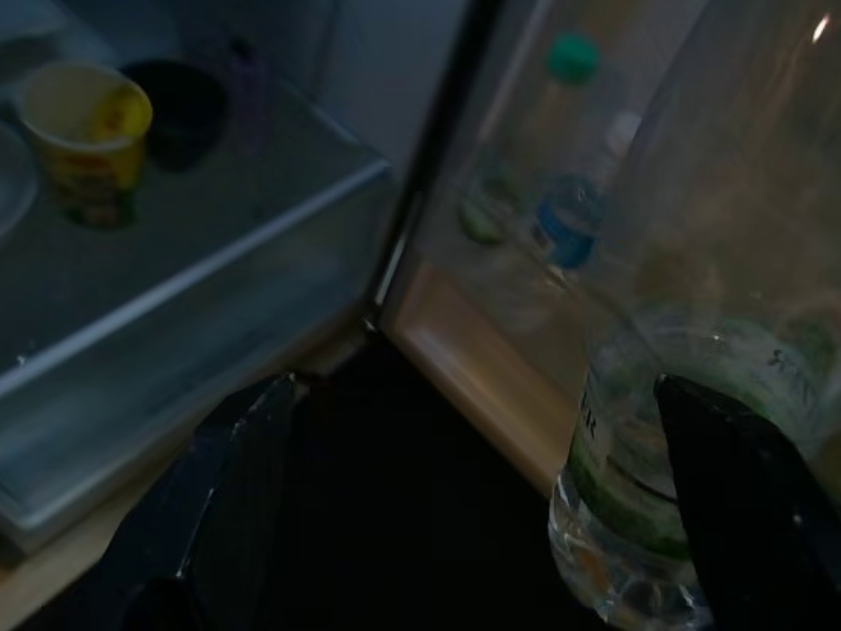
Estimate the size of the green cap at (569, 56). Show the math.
Actual span: about 3.2 cm
Edge pixels: (555, 41), (590, 77)
Span in the image = sqrt((590 - 555)^2 + (77 - 41)^2) = 50 px
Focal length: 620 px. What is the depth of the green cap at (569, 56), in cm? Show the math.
Depth = focal length * actual span / span in the image = 620 * 3.2 / 50 = 39.7 cm
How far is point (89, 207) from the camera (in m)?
0.46
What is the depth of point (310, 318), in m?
0.74
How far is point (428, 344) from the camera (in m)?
0.77
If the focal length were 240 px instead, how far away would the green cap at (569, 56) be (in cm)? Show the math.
Depth = focal length * actual span / span in the image = 240 * 3.2 / 50 = 15.4 cm
